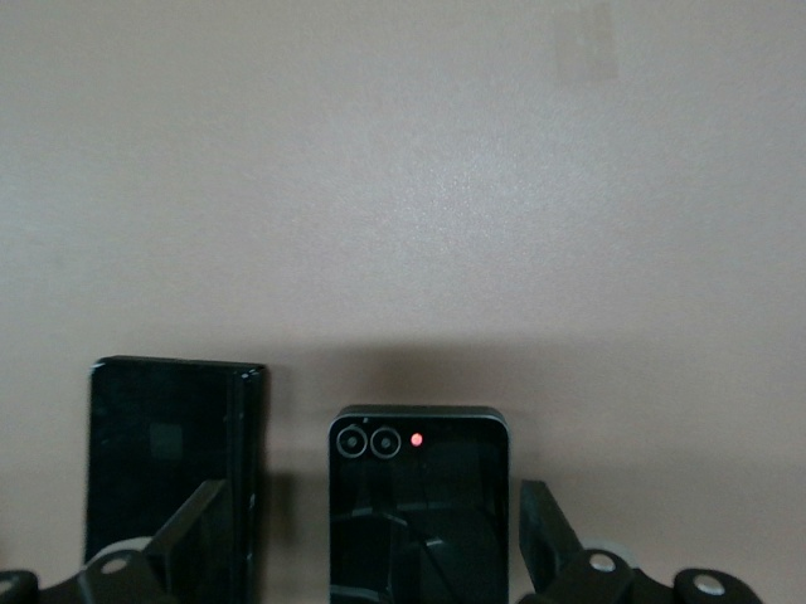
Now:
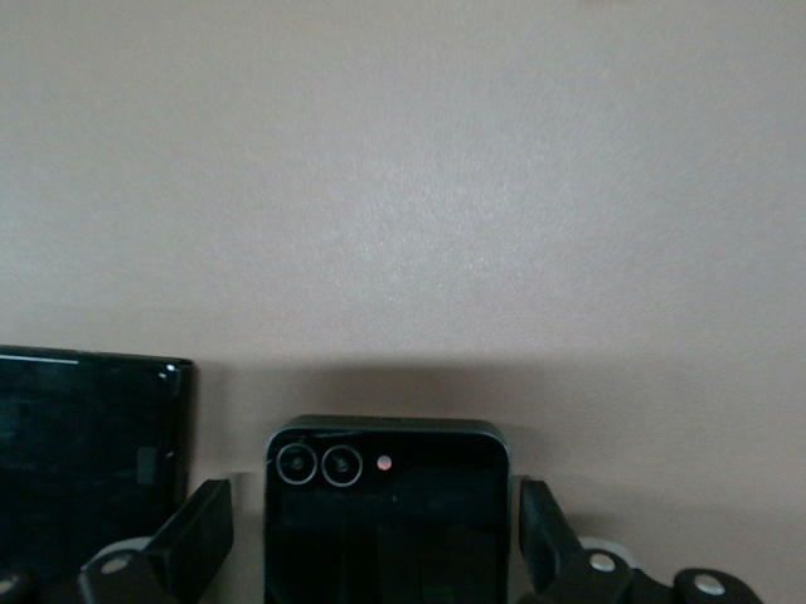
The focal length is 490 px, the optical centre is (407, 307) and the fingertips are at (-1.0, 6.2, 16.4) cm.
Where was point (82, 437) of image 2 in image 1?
[184, 428]
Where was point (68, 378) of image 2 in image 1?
[173, 381]
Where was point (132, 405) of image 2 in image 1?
[222, 401]
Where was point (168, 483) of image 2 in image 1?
[245, 464]
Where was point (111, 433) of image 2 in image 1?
[206, 423]
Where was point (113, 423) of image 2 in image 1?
[208, 415]
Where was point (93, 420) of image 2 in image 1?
[193, 413]
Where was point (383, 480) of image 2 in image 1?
[416, 452]
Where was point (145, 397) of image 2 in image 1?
[231, 394]
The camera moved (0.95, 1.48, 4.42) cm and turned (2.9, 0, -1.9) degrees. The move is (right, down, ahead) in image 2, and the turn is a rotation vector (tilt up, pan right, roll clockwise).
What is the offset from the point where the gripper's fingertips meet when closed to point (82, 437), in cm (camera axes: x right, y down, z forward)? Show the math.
In image 1: (184, 428)
Lens distortion: small
With the camera's turn undone = (184, 428) rotated by (-2.9, 0, 1.9) degrees = (177, 447)
Parallax in x = 177 - 82 = 95 px
Pixels from centre = 177 - 407 = -230 px
Depth = (focal length * move right - pixels from centre * move ahead) / parallax = (490 * 0.95 - (-230) * 4.42) / 95 = (465.5 - (-1016.6)) / 95 = 1482.1 / 95 = 15.6 cm
Right of the camera = (x - centre x) * depth / focal length = (82 - 407) * 15.6 / 490 = -10.3 cm
Down from the camera = (y - centre y) * depth / focal length = (437 - 307) * 15.6 / 490 = 4.1 cm
From the fingertips = (right, down, depth) - fingertips = (-10.3, 4.1, 15.6) - (-1.0, 6.2, 16.4) = (-9.3, -2.1, -0.8) cm
Is that point where the fingertips would close? no
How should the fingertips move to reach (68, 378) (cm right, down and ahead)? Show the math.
In image 1: (173, 381)
Lens distortion: small
With the camera's turn undone = (173, 381) rotated by (-2.9, 0, 1.9) degrees = (168, 399)
Parallax in x = 168 - 68 = 100 px
Pixels from centre = 168 - 407 = -239 px
Depth = (focal length * move right - pixels from centre * move ahead) / parallax = (490 * 0.95 - (-239) * 4.42) / 100 = (465.5 - (-1056.38)) / 100 = 1521.88 / 100 = 15.2 cm
Right of the camera = (x - centre x) * depth / focal length = (68 - 407) * 15.2 / 490 = -10.5 cm
Down from the camera = (y - centre y) * depth / focal length = (378 - 307) * 15.2 / 490 = 2.2 cm
From the fingertips = (right, down, depth) - fingertips = (-10.5, 2.2, 15.2) - (-1.0, 6.2, 16.4) = (-9.5, -4.0, -1.2) cm
Is that point where the fingertips would close? no
